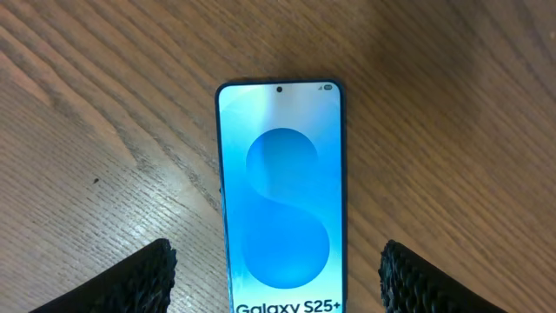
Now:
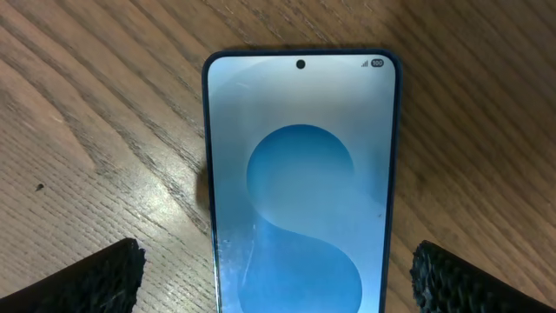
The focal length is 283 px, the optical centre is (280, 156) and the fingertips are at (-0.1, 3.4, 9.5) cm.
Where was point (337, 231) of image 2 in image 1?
[309, 202]
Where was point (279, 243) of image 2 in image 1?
[270, 211]
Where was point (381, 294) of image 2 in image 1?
[343, 247]
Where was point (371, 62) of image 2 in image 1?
[324, 86]
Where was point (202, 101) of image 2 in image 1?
[215, 115]
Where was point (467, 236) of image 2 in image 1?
[399, 203]
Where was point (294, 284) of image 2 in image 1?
[281, 243]
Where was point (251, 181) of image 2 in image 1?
[250, 167]
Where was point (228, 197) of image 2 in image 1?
[233, 180]
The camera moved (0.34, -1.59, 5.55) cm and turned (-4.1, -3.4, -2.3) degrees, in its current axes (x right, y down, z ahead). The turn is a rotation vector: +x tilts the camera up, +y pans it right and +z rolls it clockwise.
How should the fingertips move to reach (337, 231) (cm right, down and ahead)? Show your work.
Same point in image 1: (309, 202)
Lens distortion: small
Corrected for the turn = (309, 202) rotated by (4.1, 3.4, 2.3) degrees = (324, 183)
Disparity in y = 183 − 231 = -48 px
Pixels from centre = 183 − 156 = 27 px
Depth = (focal length × move down − pixels from centre × move ahead) / disparity = (283 × (-1.59) − 27 × 5.55) / (-48) = (-449.97 − 149.85) / (-48) = -599.82 / (-48) = 12.5 cm
Right of the camera = (x − centre x) × depth / focal length = (337 − 280) × 12.5 / 283 = 2.5 cm
Down from the camera = (y − centre y) × depth / focal length = (231 − 156) × 12.5 / 283 = 3.3 cm
Offset = (right, down, depth) − fingertips = (2.5, 3.3, 12.5) − (-0.1, 3.4, 9.5) = (2.6, -0.1, 3.0) cm
Would closing now pinch that exact spot? no
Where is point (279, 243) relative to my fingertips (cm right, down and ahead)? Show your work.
Same point in image 1: (270, 211)
Lens distortion: small
Corrected for the turn = (270, 211) rotated by (4.1, 3.4, 2.3) degrees = (285, 190)
Disparity in y = 190 − 243 = -53 px
Pixels from centre = 190 − 156 = 34 px
Depth = (focal length × move down − pixels from centre × move ahead) / disparity = (283 × (-1.59) − 34 × 5.55) / (-53) = (-449.97 − 188.7) / (-53) = -638.67 / (-53) = 12.1 cm
Right of the camera = (x − centre x) × depth / focal length = (279 − 280) × 12.1 / 283 = 0.0 cm
Down from the camera = (y − centre y) × depth / focal length = (243 − 156) × 12.1 / 283 = 3.7 cm
Offset = (right, down, depth) − fingertips = (0.0, 3.7, 12.1) − (-0.1, 3.4, 9.5) = (0.1, 0.3, 2.6) cm
Would closing now pinch that exact spot? no
